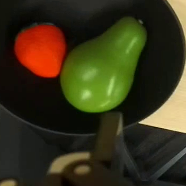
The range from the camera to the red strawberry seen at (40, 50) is 0.382 m.
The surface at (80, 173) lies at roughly 0.112 m from the camera.
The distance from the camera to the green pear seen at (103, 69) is 0.367 m.
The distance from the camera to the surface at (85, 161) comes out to 0.117 m.
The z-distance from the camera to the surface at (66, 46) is 0.401 m.
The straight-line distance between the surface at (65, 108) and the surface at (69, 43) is 0.066 m.
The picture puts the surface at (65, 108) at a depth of 0.397 m.
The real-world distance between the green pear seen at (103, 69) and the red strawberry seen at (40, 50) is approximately 0.062 m.
